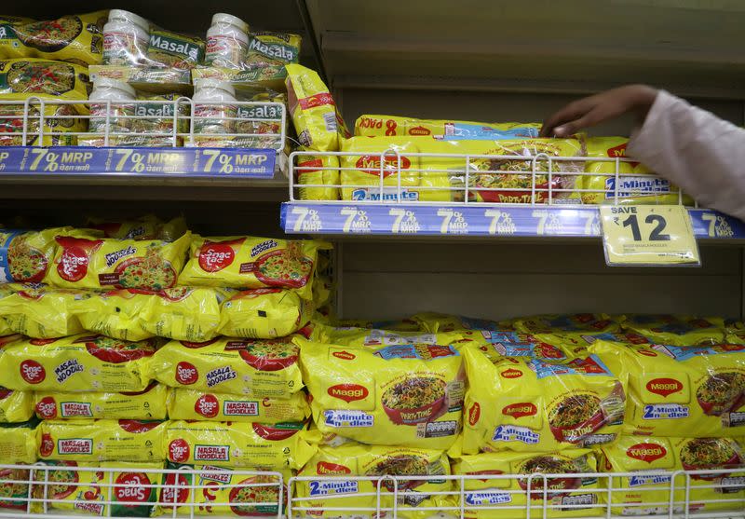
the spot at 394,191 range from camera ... 73.2 cm.
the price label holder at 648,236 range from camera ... 67.5 cm.
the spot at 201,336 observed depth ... 76.9 cm.
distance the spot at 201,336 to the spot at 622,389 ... 67.1 cm.
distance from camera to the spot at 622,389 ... 75.5 cm.
